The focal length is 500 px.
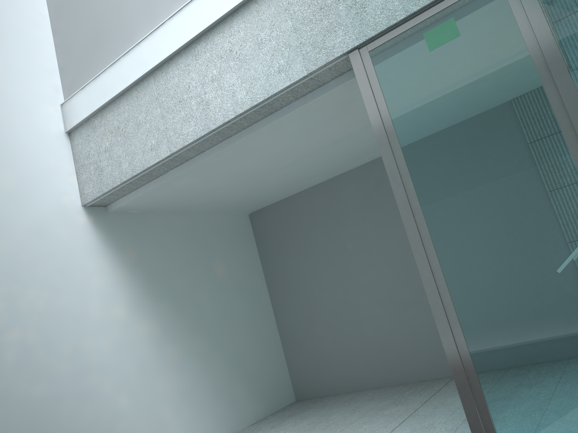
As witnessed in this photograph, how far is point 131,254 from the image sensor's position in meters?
4.08

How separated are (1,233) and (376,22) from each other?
2.72 metres

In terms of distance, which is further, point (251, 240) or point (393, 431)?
point (251, 240)

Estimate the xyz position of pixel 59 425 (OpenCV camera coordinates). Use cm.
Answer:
(-146, 144, 319)

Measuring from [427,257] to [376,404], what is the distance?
6.86 feet

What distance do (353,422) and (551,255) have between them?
2.15m

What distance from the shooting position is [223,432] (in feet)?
13.8

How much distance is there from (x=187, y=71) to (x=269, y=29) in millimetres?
681

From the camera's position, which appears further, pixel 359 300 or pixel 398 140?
pixel 359 300

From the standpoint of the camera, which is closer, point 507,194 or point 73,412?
point 507,194

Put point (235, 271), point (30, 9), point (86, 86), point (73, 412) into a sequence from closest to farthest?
point (73, 412) < point (86, 86) < point (30, 9) < point (235, 271)

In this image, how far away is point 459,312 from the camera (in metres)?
2.24

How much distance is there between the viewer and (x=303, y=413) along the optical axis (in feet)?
14.3

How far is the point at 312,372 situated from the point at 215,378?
109cm

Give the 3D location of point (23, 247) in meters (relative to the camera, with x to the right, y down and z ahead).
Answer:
(-1.80, 0.33, 3.39)

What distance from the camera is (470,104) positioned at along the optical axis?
2.25 m

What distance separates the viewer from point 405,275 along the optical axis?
4.46 metres

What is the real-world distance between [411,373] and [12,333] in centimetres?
315

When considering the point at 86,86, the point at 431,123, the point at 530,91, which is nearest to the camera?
the point at 530,91

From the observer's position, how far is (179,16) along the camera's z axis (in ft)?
10.7

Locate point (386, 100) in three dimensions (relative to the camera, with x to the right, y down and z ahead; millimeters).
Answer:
(485, -489, 2478)

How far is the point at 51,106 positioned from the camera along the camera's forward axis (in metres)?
3.96

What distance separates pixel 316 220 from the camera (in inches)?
197
